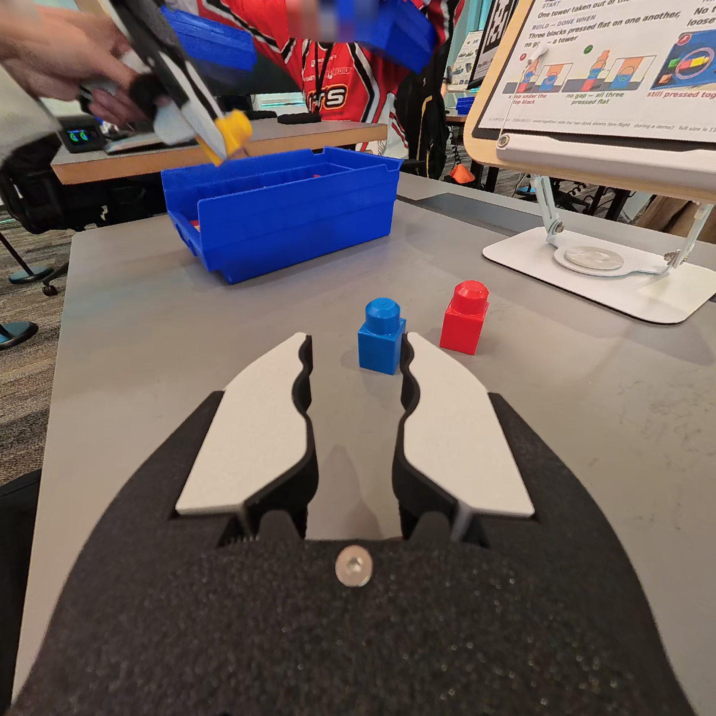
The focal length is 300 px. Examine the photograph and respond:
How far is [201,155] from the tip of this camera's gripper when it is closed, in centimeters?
71.5

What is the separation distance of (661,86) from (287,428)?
1.244 feet

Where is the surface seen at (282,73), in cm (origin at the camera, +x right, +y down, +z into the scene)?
(-69.1, -260.7, 275.1)

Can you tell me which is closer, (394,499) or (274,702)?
(274,702)

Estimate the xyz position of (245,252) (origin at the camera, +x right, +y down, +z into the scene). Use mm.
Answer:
(-137, -128, 366)

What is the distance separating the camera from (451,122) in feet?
7.957

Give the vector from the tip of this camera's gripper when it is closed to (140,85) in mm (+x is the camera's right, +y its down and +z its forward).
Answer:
(-211, -255, 149)

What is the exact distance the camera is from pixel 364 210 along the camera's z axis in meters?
0.427

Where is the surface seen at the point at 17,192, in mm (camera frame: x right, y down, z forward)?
(-1788, -868, 1577)

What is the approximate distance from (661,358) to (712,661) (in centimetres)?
21.3

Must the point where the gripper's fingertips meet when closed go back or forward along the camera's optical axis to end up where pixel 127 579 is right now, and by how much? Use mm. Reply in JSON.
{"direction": "back", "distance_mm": 93}

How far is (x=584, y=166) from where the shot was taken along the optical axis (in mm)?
264

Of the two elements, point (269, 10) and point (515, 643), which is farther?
point (269, 10)

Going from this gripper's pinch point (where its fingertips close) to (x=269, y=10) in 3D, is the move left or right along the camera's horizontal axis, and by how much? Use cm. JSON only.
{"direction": "left", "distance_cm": 24.8}

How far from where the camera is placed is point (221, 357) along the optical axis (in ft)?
0.917

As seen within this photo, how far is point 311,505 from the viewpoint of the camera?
17.7 centimetres

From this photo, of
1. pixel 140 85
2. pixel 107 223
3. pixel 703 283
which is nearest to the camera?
pixel 140 85

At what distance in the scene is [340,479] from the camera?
0.188 m

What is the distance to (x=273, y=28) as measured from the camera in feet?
2.941

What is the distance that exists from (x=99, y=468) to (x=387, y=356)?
0.702 ft

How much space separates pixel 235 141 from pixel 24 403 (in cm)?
159.5

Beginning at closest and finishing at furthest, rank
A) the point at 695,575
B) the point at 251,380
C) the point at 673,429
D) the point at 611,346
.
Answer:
1. the point at 251,380
2. the point at 695,575
3. the point at 673,429
4. the point at 611,346

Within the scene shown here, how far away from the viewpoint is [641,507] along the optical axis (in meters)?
0.168

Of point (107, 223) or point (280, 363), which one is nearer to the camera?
point (280, 363)

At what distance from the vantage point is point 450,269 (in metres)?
0.390

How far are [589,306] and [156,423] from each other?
16.50 inches

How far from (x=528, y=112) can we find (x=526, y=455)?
381mm
